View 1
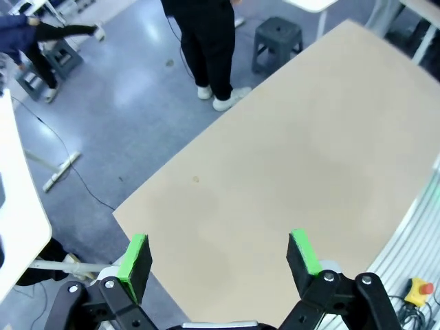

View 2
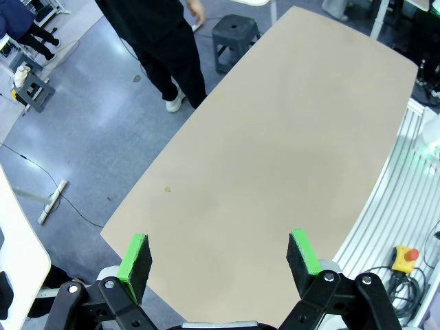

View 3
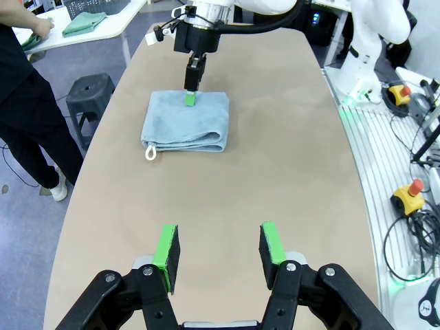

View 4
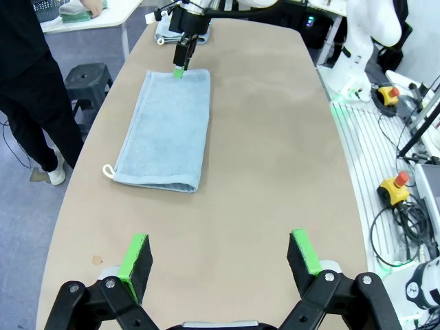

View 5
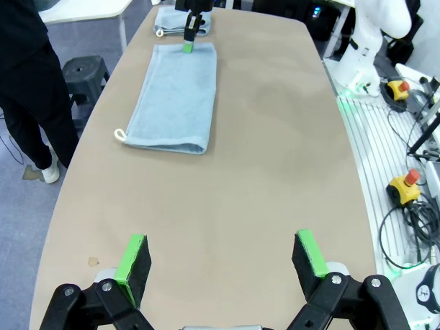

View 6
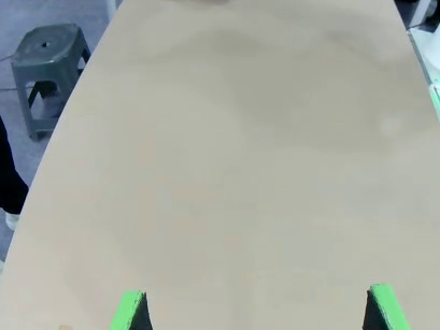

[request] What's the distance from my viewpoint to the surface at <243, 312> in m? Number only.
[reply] 0.39
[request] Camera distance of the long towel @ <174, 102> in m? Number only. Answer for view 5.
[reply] 0.57
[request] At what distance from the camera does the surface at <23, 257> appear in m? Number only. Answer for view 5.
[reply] 1.10
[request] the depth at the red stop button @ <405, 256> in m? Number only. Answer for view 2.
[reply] 0.58
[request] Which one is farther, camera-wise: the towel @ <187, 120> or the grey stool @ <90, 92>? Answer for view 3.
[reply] grey stool
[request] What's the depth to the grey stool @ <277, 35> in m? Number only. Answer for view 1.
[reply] 1.47
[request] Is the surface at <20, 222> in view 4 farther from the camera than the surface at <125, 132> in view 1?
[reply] no
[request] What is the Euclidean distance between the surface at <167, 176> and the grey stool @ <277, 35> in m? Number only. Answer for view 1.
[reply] 1.31
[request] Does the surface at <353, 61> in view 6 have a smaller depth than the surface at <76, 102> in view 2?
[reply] yes
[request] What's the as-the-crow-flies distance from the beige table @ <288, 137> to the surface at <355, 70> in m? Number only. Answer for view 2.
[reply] 0.38
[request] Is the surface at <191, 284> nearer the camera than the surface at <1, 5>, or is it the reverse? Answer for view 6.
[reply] surface at <191, 284>
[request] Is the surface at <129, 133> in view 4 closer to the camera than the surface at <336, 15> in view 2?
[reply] yes
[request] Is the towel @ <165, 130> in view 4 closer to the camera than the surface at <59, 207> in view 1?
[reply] yes
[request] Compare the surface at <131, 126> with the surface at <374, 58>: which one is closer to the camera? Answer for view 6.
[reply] surface at <131, 126>
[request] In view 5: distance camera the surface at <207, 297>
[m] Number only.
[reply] 0.36
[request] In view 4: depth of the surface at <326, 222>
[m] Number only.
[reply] 0.45
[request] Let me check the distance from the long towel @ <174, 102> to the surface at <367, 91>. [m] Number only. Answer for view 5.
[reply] 0.75
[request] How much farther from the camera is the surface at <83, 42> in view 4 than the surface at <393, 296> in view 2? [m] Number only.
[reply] 1.69
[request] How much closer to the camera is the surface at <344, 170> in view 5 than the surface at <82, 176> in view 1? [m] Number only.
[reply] 1.33
